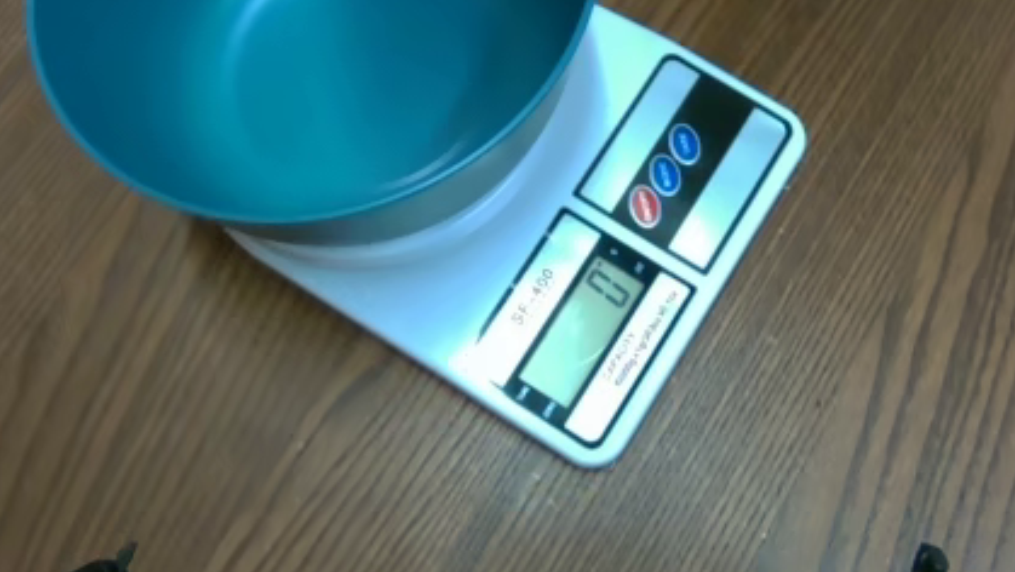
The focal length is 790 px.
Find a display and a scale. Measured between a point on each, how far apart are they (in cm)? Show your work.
Display: at (599, 304), depth ≈ 27.6 cm
Scale: at (543, 299), depth ≈ 27.7 cm
Gap in the image plane ≈ 2.0 cm
Depth gap = 27.7 - 27.6 = 0.1 cm
Total distance = √(gap in the image plane² + depth gap²) = √(2.0² + 0.1²) = 2.0 cm
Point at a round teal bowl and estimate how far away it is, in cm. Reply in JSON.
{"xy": [301, 47], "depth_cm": 29.0}
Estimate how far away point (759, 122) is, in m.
0.290
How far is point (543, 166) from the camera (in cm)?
28.6
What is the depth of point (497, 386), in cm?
27.1
